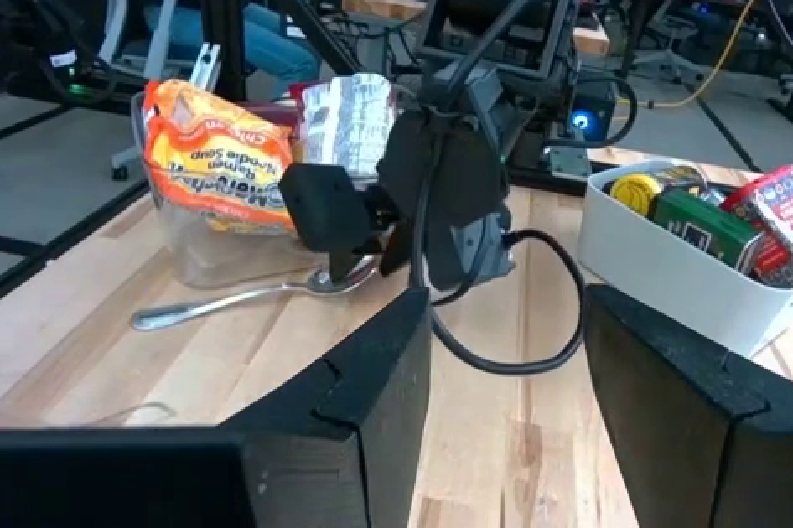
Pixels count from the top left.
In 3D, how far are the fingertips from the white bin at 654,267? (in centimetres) 37.5 cm.
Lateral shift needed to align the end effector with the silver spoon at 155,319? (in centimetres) Left 23.6 cm.
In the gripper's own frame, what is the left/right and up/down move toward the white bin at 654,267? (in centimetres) Right 14.4 cm, down 13.8 cm.
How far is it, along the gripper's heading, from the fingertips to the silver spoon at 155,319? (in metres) 0.244 m.
